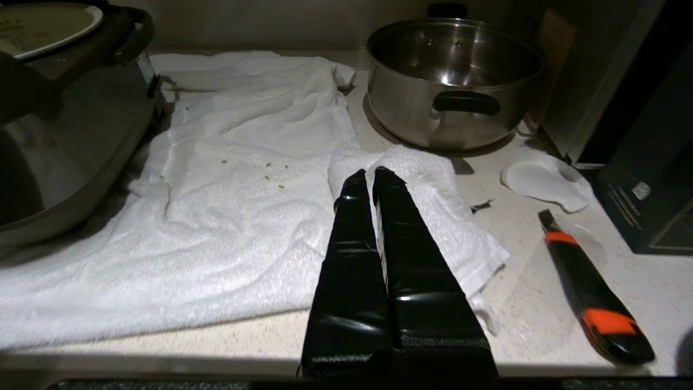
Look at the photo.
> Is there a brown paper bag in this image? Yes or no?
no
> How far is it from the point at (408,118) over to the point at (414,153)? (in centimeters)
They're about 11.8 centimetres apart.
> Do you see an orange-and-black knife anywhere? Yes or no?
yes
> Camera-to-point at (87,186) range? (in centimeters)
36.6 centimetres or so.
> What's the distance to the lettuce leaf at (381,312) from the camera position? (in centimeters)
I don't see the lettuce leaf anywhere in the frame.
